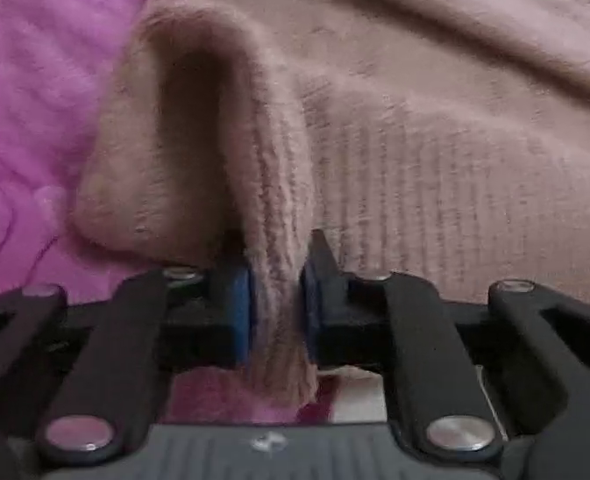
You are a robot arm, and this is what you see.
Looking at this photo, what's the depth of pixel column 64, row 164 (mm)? roughly 156 mm
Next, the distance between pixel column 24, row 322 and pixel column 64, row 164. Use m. roughly 0.078 m
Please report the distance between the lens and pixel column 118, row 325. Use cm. roughly 8.7 cm
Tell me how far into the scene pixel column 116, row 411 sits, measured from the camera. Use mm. roughly 68 mm
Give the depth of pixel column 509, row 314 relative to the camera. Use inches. roughly 3.6 in
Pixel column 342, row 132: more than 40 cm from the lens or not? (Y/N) N
